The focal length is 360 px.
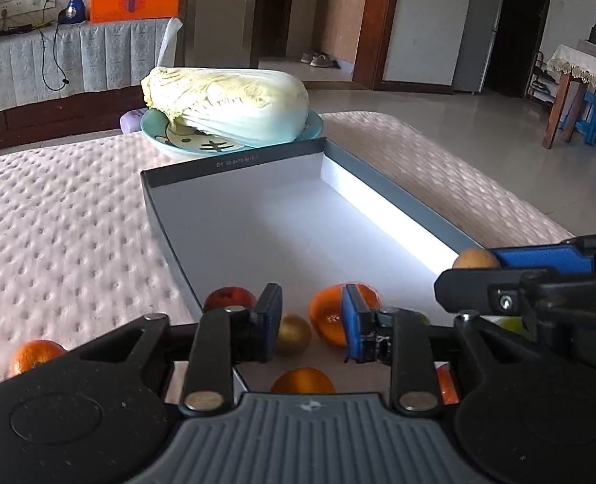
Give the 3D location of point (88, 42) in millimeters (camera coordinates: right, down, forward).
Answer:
(-895, -810, 1166)

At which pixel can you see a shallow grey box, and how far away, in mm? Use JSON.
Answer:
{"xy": [236, 215], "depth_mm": 284}

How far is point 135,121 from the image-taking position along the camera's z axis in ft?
4.55

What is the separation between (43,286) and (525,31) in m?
4.54

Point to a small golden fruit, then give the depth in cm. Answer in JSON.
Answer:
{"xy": [292, 334], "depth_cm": 18.1}

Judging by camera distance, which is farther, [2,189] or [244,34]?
[244,34]

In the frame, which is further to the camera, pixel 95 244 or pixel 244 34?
pixel 244 34

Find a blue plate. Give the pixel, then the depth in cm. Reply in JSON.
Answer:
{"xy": [313, 125], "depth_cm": 38.8}

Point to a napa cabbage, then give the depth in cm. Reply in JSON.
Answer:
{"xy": [226, 103], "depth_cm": 34.0}

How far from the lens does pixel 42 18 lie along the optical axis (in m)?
1.25

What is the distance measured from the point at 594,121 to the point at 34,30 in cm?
414.5

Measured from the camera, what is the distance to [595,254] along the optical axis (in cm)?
11.1

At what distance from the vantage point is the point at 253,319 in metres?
0.12

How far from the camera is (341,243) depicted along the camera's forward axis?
0.906 ft

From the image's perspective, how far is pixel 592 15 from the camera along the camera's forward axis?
7.585 ft

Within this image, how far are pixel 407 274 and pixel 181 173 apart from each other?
0.611ft

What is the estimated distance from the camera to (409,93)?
264.3cm

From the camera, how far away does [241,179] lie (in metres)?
0.30

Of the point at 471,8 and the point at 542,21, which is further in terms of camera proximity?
the point at 542,21

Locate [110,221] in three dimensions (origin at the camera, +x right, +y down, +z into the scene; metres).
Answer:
(-0.153, -0.014, 0.267)

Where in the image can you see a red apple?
[228, 297]

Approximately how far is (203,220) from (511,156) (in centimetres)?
218.4
